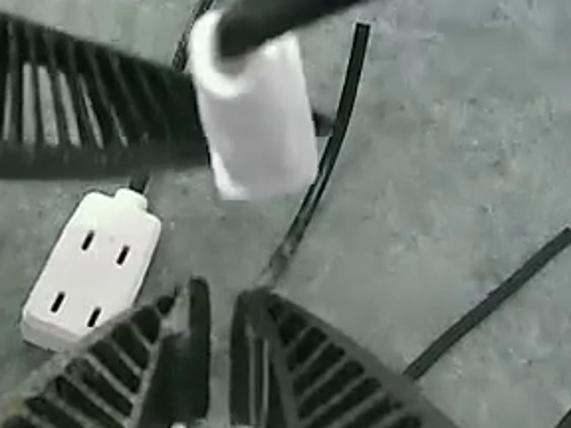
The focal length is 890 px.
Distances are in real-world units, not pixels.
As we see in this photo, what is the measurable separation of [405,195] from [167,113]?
0.198 meters

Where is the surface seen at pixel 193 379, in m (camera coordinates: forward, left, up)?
(0.128, 0.013, -0.023)

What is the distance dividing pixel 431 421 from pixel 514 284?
9.27 inches

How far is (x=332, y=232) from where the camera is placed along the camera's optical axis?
1.056ft

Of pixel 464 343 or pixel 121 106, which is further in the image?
pixel 464 343

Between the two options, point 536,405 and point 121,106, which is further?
point 536,405

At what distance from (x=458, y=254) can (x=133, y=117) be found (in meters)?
0.207

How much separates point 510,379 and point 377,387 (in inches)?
8.61

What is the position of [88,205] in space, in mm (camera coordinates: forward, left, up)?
(293, 64, 3)

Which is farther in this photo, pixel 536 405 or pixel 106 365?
pixel 536 405

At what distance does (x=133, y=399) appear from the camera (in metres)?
0.110

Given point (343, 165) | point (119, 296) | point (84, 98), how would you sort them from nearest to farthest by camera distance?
point (84, 98) → point (119, 296) → point (343, 165)

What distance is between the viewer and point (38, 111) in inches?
5.54

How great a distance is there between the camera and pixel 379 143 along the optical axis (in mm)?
339

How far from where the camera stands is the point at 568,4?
1.269 ft

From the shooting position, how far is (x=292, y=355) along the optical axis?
119 millimetres

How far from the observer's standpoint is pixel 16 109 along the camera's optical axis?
0.454 ft

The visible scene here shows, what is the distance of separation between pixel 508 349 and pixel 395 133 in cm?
8.9

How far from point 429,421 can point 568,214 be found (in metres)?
0.262

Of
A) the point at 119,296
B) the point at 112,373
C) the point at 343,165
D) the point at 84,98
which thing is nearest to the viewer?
the point at 112,373

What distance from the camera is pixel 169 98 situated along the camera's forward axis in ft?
0.485

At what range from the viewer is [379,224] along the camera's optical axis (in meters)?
0.327

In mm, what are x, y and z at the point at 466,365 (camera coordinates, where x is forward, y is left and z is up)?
(313, -62, -52)
